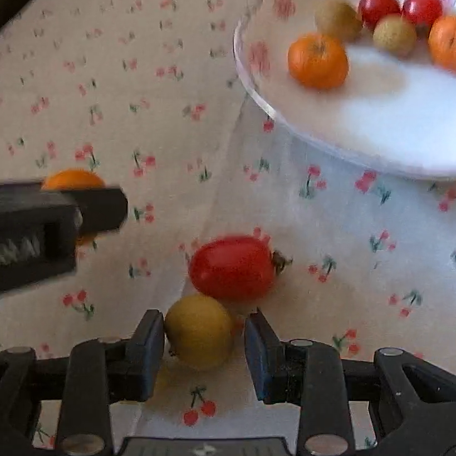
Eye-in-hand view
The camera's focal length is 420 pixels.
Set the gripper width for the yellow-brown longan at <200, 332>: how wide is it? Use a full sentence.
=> The width across the yellow-brown longan at <200, 332> works out to 2.8 cm.
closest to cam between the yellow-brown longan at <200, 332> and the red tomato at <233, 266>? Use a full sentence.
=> Of the yellow-brown longan at <200, 332> and the red tomato at <233, 266>, the camera is closer to the yellow-brown longan.
